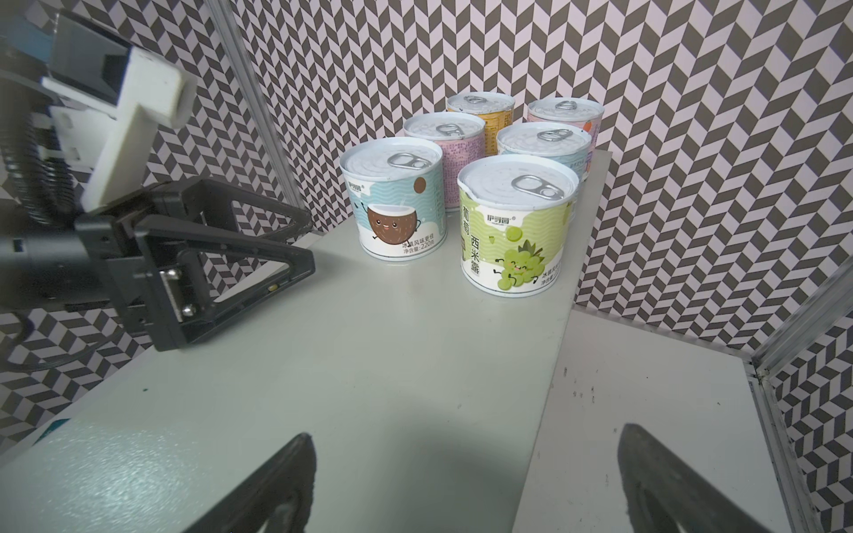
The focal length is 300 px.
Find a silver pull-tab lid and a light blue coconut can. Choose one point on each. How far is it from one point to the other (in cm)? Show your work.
Silver pull-tab lid: at (528, 184), depth ≈ 18.0 cm
Light blue coconut can: at (392, 169), depth ≈ 20.3 cm
Gap in the image plane ≈ 8.8 cm
Depth gap = 20.3 - 18.0 = 2.3 cm
Straight-line distance = sqrt(gap in the image plane^2 + depth gap^2) = sqrt(8.8^2 + 2.3^2) = 9.1 cm
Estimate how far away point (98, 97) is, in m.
0.149
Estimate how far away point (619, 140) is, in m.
0.460
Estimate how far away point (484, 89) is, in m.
0.497
